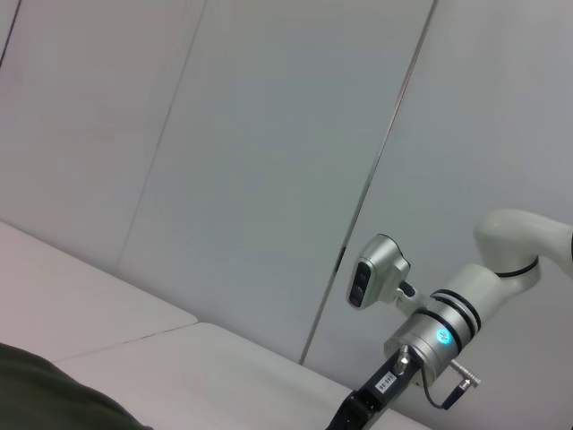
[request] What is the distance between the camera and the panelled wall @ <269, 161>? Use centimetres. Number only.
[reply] 88.2
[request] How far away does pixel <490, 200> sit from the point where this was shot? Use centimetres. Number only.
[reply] 77.7
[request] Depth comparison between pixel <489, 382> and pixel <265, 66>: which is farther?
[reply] pixel <265, 66>
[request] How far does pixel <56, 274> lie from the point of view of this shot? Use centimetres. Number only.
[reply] 86.1
